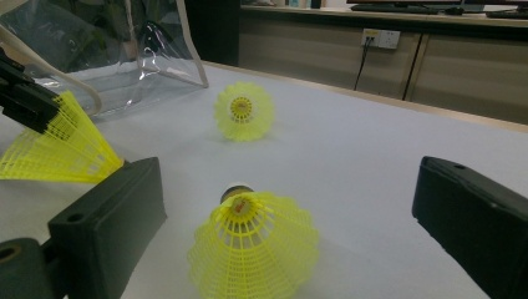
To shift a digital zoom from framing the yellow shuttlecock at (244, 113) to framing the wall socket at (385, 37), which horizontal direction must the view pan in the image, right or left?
right
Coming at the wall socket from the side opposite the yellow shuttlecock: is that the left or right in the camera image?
right
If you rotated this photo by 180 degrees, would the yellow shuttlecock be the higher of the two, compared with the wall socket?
yes
